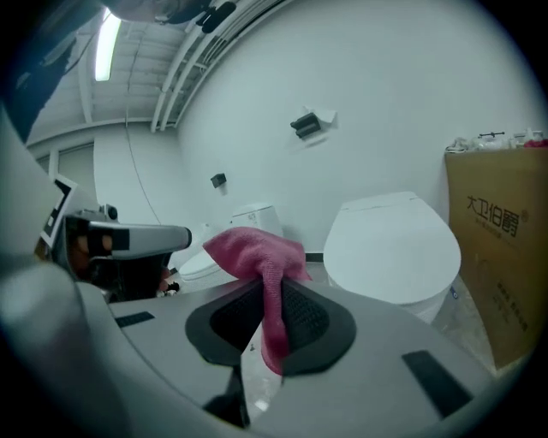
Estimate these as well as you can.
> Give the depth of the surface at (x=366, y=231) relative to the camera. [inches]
around 14.3 inches
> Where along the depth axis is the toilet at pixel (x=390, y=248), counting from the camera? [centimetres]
around 24.1 centimetres
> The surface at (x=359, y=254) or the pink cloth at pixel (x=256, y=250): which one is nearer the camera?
the pink cloth at pixel (x=256, y=250)
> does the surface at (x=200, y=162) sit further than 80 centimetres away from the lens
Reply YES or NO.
YES
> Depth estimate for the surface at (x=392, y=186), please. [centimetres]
around 61.6 centimetres
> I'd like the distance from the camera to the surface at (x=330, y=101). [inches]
around 24.9 inches
